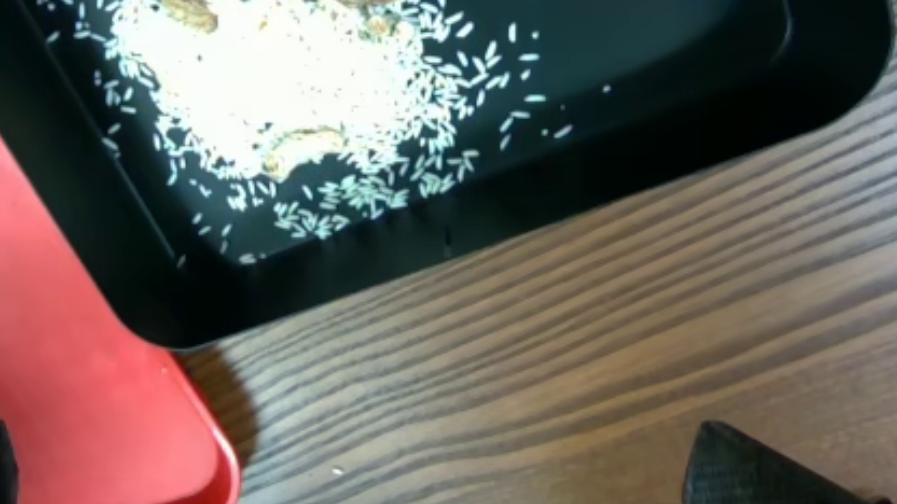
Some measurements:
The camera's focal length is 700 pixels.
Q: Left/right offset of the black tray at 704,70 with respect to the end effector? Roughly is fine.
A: right by 0.12 metres
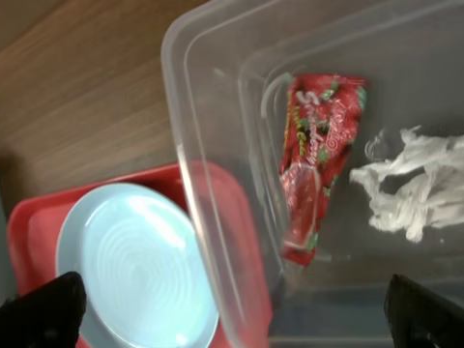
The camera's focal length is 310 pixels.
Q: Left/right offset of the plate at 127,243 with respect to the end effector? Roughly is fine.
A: left by 0.11 metres
